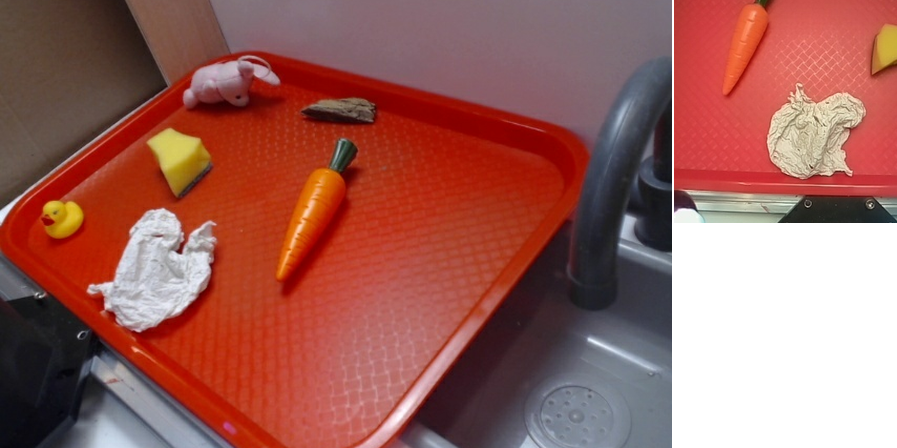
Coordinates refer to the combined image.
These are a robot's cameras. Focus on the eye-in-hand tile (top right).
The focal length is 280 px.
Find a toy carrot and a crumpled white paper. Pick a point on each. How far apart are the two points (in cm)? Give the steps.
Toy carrot: at (747, 36), depth ≈ 29.2 cm
Crumpled white paper: at (813, 133), depth ≈ 27.6 cm
Offset across the image ≈ 12.1 cm
Depth offset = 29.2 - 27.6 = 1.6 cm
Straight-line distance = √(offset across the image² + depth offset²) = √(12.1² + 1.6²) = 12.2 cm
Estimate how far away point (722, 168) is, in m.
0.297
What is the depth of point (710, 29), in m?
0.312
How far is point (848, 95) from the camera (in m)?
0.280
